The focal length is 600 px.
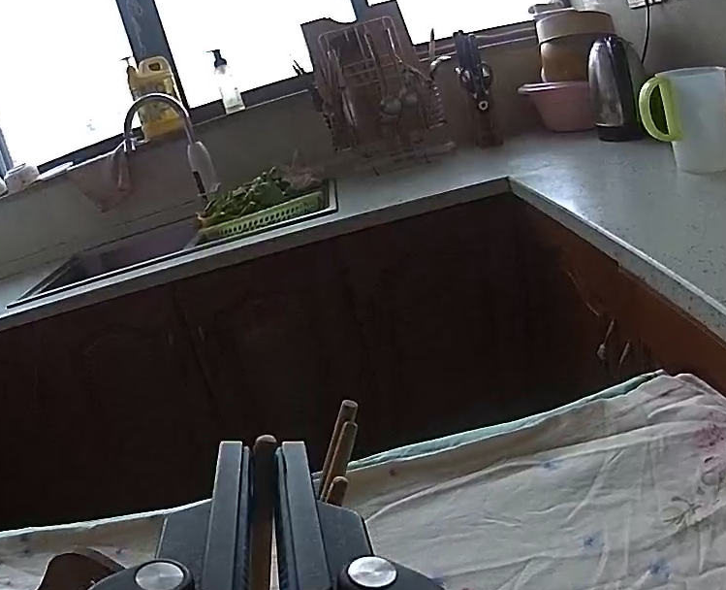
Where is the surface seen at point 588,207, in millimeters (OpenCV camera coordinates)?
(338, -128, 836)

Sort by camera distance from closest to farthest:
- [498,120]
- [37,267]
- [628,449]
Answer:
1. [628,449]
2. [498,120]
3. [37,267]

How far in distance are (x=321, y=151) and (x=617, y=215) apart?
99.5cm

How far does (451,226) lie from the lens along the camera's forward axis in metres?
1.163

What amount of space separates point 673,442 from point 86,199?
1.674 m

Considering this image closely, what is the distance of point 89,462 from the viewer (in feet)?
4.325

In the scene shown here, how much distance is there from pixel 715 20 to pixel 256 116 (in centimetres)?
121.5

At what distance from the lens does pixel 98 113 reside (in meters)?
1.758

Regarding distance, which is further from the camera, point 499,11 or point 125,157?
point 499,11

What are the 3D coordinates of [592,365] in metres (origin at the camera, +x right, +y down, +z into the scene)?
(0.366, 0.107, 0.892)

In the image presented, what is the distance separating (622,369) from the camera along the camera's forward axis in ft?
2.492

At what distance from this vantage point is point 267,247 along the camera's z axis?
1.157 m

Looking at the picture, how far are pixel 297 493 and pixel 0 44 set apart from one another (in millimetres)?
2164

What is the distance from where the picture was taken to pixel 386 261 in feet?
3.884

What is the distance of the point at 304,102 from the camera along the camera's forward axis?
1.581 metres

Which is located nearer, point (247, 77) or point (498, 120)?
point (498, 120)

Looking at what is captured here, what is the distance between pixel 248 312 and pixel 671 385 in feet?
2.949

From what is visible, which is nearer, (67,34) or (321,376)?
(321,376)

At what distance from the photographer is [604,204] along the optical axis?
0.832 m

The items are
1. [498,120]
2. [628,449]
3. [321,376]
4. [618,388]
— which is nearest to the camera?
[628,449]

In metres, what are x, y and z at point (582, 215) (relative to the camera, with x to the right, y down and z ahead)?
(0.317, -0.111, 0.813)

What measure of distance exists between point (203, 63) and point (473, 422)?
1292mm

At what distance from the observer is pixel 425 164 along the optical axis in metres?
1.463
